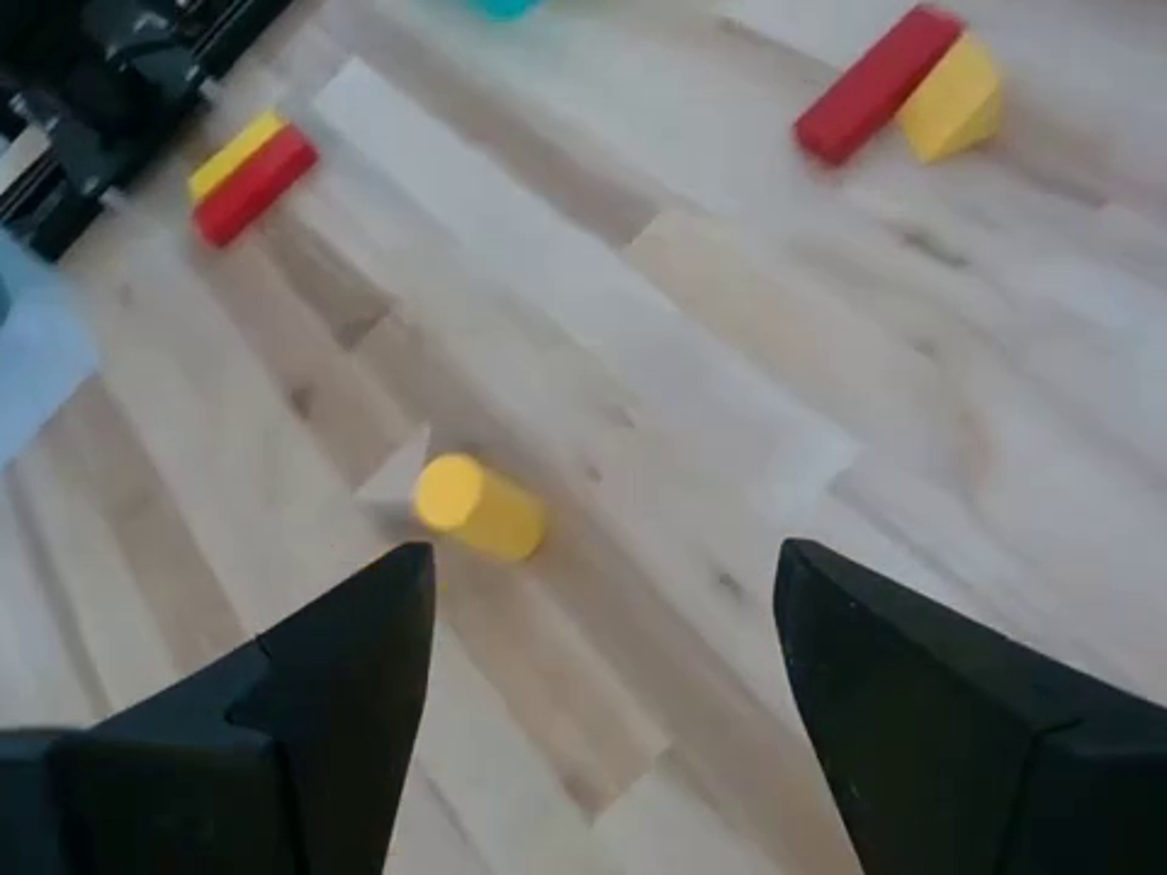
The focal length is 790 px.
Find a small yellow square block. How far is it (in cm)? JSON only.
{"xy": [949, 117], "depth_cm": 32.1}
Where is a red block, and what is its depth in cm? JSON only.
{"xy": [857, 105], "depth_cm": 33.9}
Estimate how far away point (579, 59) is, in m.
0.438
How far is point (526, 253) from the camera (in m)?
0.407
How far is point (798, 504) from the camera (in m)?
0.309
